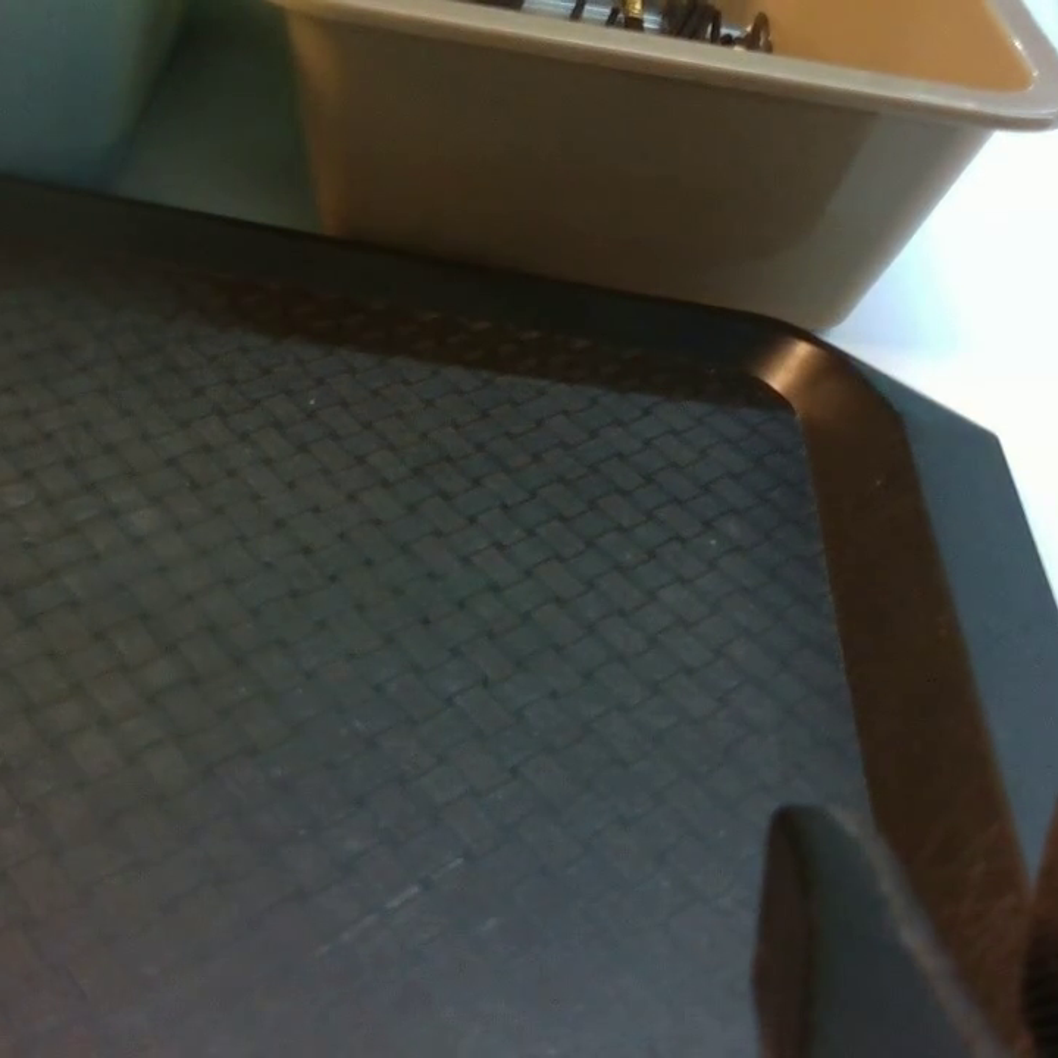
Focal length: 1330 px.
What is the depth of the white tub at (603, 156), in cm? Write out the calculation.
True size ≈ 17.5 cm
Edge pixels: (313, 163), (967, 163)
Apparent size = 967 - 313 = 654 px
Depth = focal length * true size / apparent size = 1330 * 17.5 / 654 = 35.6 cm
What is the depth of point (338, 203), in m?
0.381
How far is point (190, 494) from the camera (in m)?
0.304
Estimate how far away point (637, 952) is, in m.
0.232
